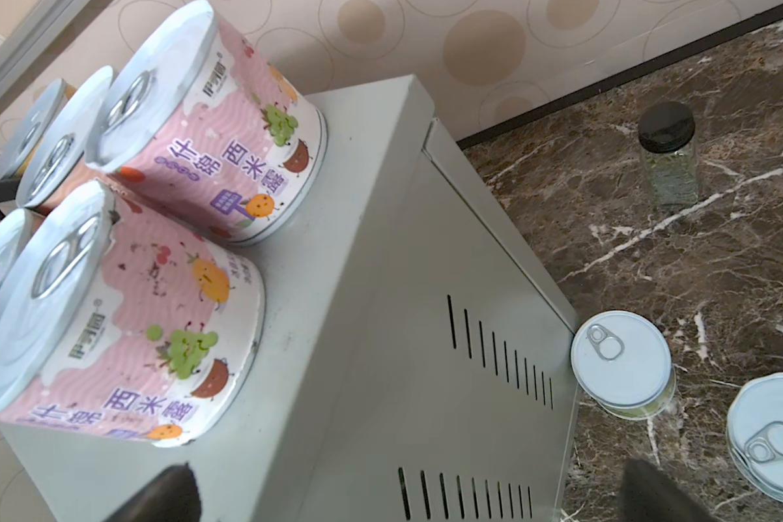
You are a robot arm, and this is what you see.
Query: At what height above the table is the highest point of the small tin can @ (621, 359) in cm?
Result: 6.1
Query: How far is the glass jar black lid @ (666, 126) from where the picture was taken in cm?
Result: 37.4
